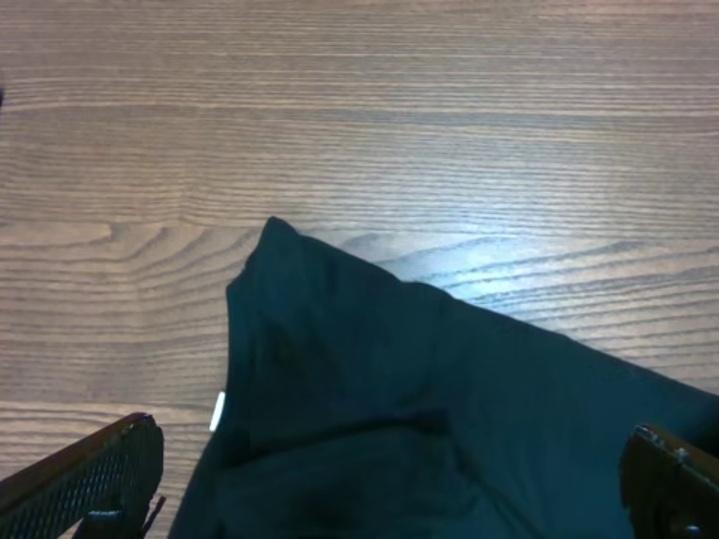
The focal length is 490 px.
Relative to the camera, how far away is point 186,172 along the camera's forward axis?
35.4 centimetres

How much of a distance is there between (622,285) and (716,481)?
29.5cm

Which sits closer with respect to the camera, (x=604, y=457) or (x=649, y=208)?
(x=604, y=457)

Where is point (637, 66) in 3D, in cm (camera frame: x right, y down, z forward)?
(20.9, -15.3, 34.9)

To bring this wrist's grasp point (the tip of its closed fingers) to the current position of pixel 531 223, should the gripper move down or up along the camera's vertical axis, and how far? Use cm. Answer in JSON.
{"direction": "up", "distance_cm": 6.6}

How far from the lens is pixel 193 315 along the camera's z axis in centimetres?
34.0

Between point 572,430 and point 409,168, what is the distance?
0.210 meters

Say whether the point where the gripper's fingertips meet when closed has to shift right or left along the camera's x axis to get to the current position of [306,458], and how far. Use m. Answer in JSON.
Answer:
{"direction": "left", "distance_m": 0.040}

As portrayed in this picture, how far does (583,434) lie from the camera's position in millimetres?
307

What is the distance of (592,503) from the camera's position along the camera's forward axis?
302 millimetres

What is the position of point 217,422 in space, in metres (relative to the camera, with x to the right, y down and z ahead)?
(-0.092, 0.101, 0.325)

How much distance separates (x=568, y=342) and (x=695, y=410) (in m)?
0.094

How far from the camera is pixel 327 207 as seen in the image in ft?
1.135

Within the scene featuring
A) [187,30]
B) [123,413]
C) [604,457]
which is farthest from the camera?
[187,30]

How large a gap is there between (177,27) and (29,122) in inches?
4.95

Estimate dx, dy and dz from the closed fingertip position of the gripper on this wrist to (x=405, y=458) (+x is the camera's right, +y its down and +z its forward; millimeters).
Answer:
(24, 88, 217)

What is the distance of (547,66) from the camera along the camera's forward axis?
13.87 inches

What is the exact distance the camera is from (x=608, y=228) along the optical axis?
1.097 feet

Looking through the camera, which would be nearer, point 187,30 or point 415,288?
point 415,288

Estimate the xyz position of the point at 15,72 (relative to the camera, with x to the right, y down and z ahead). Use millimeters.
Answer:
(-249, -143, 370)

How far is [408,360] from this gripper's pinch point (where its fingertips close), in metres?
0.227

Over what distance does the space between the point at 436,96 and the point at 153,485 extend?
322mm

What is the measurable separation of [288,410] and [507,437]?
144mm

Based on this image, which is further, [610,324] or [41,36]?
[41,36]

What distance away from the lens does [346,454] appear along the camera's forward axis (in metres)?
0.313

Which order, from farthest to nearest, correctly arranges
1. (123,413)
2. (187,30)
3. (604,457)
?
(187,30), (123,413), (604,457)

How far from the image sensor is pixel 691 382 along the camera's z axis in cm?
31.7
